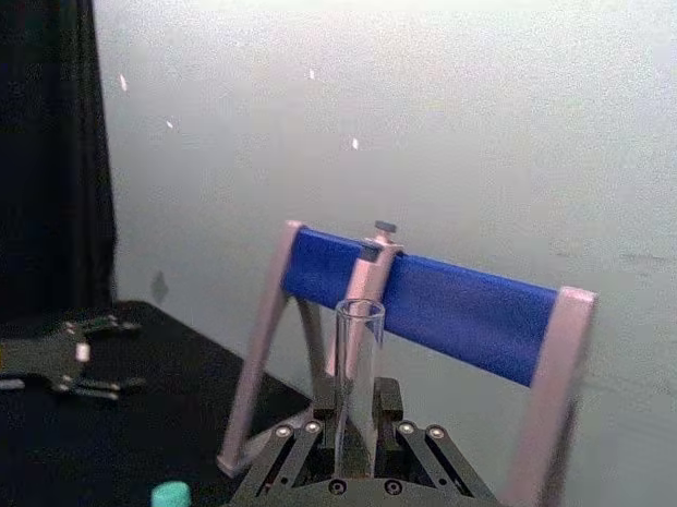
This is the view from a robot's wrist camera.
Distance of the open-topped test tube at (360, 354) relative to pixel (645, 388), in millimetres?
339 millimetres.
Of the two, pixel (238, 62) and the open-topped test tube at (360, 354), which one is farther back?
Pixel (238, 62).
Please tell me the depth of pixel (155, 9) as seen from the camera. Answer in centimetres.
74.5 centimetres.
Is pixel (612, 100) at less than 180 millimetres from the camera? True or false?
False.
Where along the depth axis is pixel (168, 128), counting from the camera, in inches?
30.3 inches.
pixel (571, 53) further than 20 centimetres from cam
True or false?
True.
